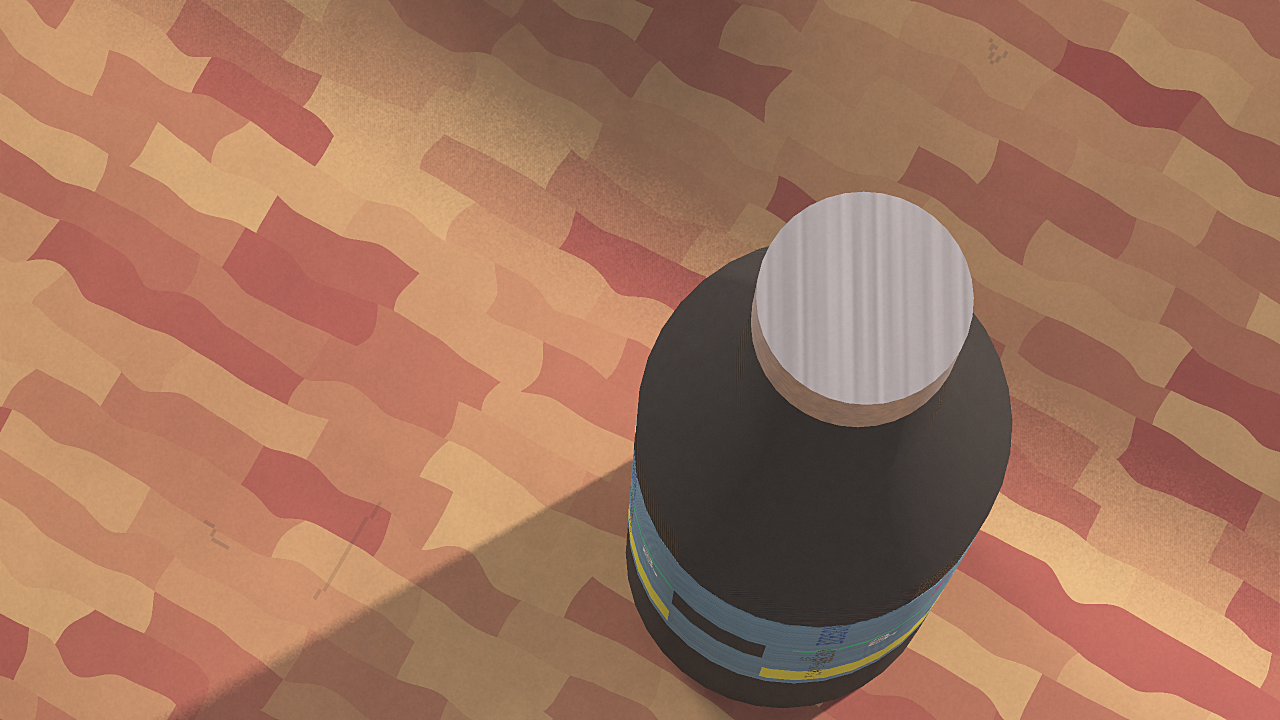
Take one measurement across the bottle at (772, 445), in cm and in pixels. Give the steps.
Physical span: about 5.9 cm
Edge pixels: (635, 434), (1006, 465)
Apparent span = sqrt((1006 - 635)^2 + (465 - 434)^2) = 372 px
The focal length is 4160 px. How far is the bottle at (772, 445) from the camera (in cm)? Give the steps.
Distance from the camera = focal length * physical span / apparent span = 4160 * 5.9 / 372 = 66.0 cm
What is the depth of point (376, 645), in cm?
79.5
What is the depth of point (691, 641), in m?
0.748
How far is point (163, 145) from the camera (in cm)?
81.3
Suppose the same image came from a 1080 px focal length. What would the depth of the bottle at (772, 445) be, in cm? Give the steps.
Distance from the camera = focal length * physical span / apparent span = 1080 * 5.9 / 372 = 17.1 cm
